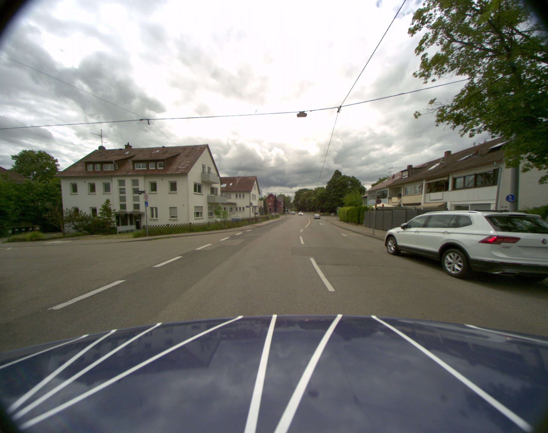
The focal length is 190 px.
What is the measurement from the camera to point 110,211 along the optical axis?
66.4ft

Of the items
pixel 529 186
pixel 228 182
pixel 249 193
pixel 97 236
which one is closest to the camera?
pixel 529 186

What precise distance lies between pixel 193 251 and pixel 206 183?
18.6 meters

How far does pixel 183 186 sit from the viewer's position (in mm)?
22023

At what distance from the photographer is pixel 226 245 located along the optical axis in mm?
10816

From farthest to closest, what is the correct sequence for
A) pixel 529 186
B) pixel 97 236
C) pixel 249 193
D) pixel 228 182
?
pixel 228 182 → pixel 249 193 → pixel 97 236 → pixel 529 186

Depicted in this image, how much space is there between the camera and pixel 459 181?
62.5 ft

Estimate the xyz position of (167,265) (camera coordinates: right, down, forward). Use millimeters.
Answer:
(-3904, 1695, 6988)

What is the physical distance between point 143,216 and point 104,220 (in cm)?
346

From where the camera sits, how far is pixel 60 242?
1475 cm

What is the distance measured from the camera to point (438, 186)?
22.7m

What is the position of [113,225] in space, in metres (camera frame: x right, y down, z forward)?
(-17.65, 0.79, 21.05)

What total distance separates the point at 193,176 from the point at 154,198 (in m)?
5.18

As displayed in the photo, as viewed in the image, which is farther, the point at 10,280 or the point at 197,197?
the point at 197,197

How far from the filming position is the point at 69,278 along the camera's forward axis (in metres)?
5.96

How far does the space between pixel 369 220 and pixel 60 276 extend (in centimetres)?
2388

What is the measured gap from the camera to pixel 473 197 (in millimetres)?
16808

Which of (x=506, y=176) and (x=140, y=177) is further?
(x=140, y=177)

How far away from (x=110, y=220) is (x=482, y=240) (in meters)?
31.4

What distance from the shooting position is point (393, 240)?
7497mm

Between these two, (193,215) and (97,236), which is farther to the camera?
(193,215)

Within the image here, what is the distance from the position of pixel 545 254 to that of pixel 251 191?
142 ft

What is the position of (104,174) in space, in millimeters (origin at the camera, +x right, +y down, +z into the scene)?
(-20232, -5214, 22819)
